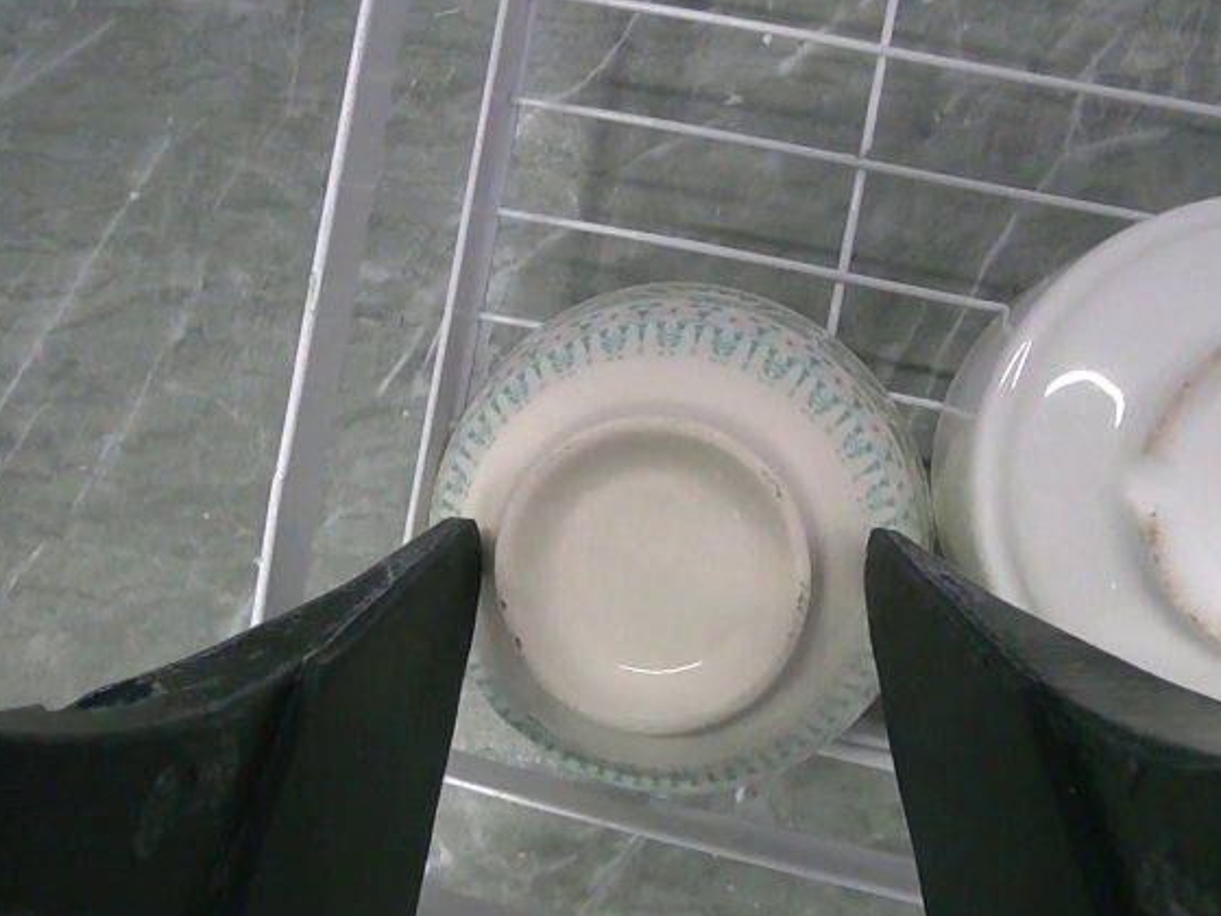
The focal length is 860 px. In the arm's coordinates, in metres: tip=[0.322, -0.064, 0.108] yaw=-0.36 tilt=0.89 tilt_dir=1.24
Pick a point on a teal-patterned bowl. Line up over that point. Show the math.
Teal-patterned bowl: at (677, 469)
Going straight down, the gripper lands at: (690, 544)
Error right in the image ≈ -0.001 m
Error up in the image ≈ 0.014 m
Image right, in the arm's axes = (cos(yaw), sin(yaw)) = (cos(-0.36), sin(-0.36)) = (0.936, -0.352)
Image up, in the arm's axes = (-sin(yaw), cos(yaw)) = (0.352, 0.936)
Move = error right × image right + error up × image up = -0.001 × (0.936, -0.352) + 0.014 × (0.352, 0.936) = (0.004, 0.013) m
Goal = tip + move = (0.322, -0.064) + (0.004, 0.013) = (0.326, -0.051) m
Length of the move = √(0.004² + 0.013²) = 0.014 m
Lined up already (within 0.02 m)? 0.014 < 0.02, so yes
